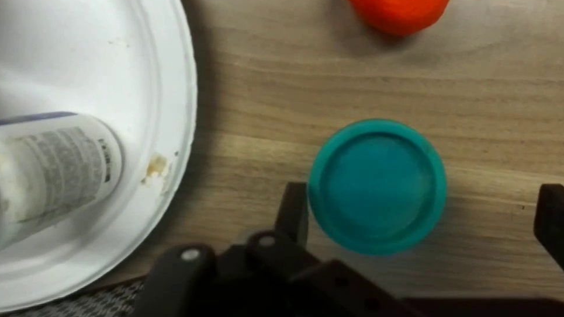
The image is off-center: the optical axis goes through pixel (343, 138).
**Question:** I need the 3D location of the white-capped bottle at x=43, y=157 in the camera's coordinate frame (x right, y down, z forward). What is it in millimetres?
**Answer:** (-108, 7, 155)

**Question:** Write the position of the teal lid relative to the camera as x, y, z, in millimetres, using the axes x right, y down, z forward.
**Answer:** (14, 16, 163)

